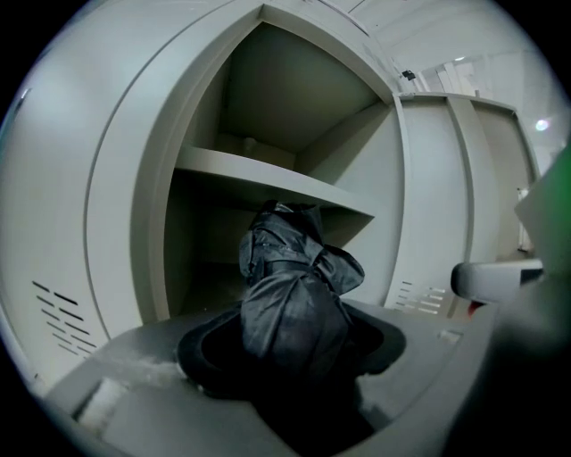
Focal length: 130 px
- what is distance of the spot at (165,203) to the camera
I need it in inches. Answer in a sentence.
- From where the picture was taken, the spot at (165,203) is about 2.6 in away.
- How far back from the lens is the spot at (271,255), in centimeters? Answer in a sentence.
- From the viewpoint of this photo, the spot at (271,255) is 10.7 cm away.
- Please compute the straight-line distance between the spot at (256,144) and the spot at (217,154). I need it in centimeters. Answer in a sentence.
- The actual distance between the spot at (256,144) and the spot at (217,154) is close to 37.2 cm.
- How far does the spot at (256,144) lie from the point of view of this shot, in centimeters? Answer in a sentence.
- Relative to the camera, the spot at (256,144) sits at a depth of 39.7 cm.
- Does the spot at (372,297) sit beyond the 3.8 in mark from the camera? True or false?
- true
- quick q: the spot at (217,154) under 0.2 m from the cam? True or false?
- true
